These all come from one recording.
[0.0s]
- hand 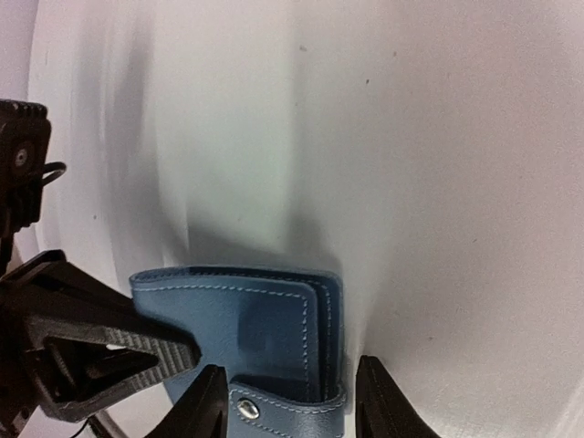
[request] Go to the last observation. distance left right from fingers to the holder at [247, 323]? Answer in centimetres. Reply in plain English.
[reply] 1.2 centimetres to the left to line up with the holder at [247, 323].
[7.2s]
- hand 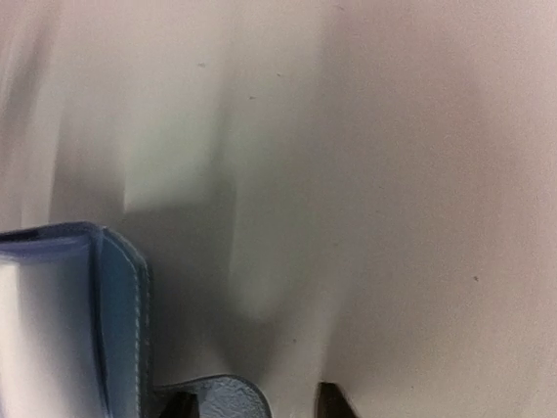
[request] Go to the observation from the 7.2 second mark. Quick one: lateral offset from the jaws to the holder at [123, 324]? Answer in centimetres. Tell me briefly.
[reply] 4.2 centimetres to the left, approximately.
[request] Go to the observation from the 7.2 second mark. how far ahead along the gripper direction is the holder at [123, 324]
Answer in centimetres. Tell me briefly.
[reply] Something like 2.1 centimetres.
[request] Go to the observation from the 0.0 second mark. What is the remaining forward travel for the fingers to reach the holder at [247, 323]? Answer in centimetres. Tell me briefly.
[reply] Approximately 1.3 centimetres.
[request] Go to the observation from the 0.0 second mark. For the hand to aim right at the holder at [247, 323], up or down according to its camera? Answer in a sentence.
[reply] That's a move up.
